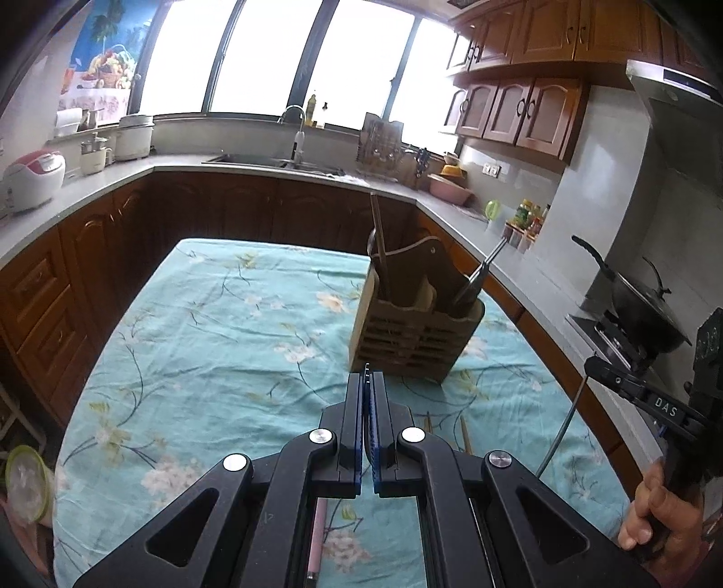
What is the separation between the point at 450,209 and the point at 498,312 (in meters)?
0.985

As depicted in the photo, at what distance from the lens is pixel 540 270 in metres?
0.939

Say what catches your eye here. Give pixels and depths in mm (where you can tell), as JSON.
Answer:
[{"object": "slatted wooden utensil holder", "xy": [416, 335], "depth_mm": 338}, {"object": "pink handle", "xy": [316, 534]}, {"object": "wok", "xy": [642, 312]}, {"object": "floral teal tablecloth", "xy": [217, 344], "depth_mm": 334}, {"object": "thin metal chopstick", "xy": [561, 434]}]

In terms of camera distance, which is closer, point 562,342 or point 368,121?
point 562,342

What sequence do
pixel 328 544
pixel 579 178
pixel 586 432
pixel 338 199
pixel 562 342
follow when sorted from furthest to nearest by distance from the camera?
pixel 338 199
pixel 579 178
pixel 562 342
pixel 586 432
pixel 328 544

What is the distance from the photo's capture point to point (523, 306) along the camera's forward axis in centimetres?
67.9

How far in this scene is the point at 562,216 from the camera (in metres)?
0.834

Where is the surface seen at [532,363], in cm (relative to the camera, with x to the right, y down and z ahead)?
(34.3, 11.1, 49.4)

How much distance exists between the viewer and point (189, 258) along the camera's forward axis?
0.470 m

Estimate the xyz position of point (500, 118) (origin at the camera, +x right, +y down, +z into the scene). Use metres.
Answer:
(0.701, -0.995, 1.070)

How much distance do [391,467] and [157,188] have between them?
157.4 cm

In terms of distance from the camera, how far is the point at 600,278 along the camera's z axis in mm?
683

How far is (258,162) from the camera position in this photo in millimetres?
1422

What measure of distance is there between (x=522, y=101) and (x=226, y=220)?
157.7 centimetres

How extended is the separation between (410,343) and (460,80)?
6.235 ft

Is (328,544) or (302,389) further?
(302,389)

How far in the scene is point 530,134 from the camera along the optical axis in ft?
2.940

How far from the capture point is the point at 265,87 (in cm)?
137.4
